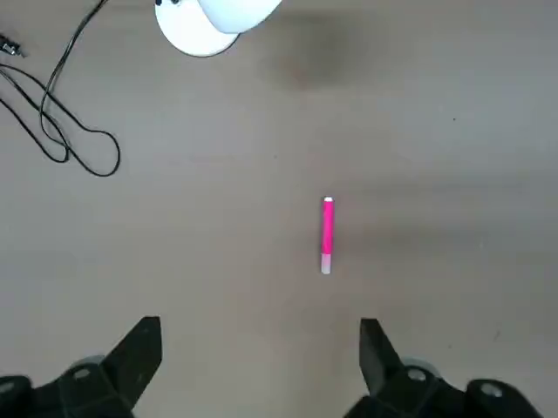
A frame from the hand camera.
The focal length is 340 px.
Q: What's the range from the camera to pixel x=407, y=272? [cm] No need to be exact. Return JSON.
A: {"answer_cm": 59}
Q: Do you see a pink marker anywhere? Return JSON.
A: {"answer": true}
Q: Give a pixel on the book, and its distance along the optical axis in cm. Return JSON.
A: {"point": null, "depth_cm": null}
